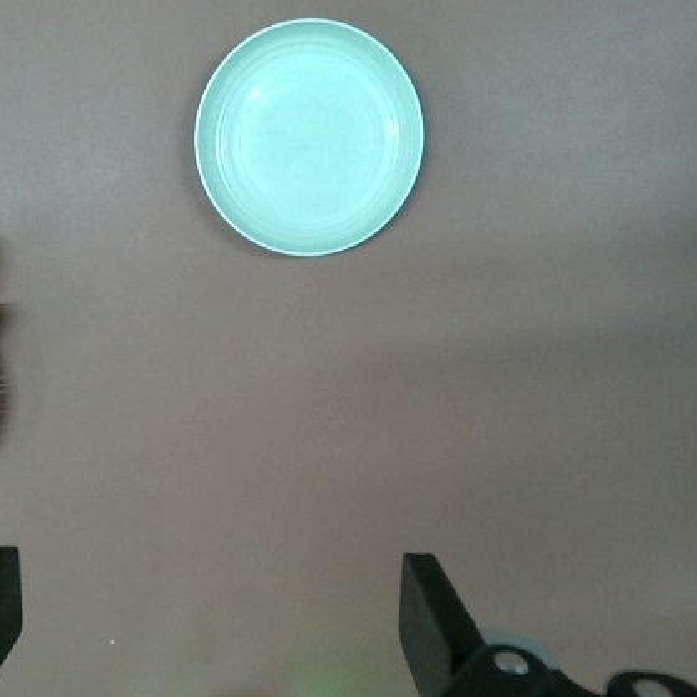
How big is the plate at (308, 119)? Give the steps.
Actual size ≈ 19.8 cm
Edge pixels: (309, 19), (309, 254)
Apparent size = 254 - 19 = 235 px
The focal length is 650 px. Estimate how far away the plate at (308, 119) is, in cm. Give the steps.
Distance from the camera = focal length · actual size / apparent size = 650 · 19.8 / 235 = 54.8 cm
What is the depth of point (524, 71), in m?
0.57
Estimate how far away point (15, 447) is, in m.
0.65
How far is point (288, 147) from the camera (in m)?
0.58
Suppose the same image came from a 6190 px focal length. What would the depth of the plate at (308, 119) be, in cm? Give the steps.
Distance from the camera = focal length · actual size / apparent size = 6190 · 19.8 / 235 = 521.5 cm
